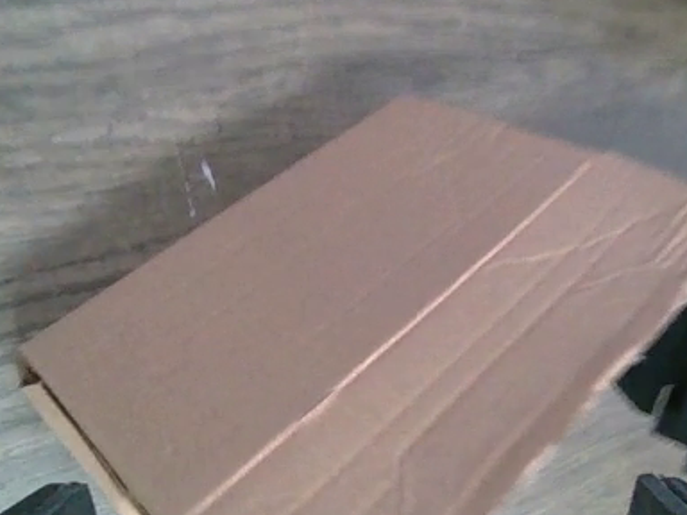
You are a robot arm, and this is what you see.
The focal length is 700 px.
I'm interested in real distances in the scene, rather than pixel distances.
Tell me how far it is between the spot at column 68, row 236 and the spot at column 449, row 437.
17 centimeters.
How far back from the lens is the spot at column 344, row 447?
17 centimeters.
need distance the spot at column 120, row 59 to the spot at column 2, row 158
6 centimeters.
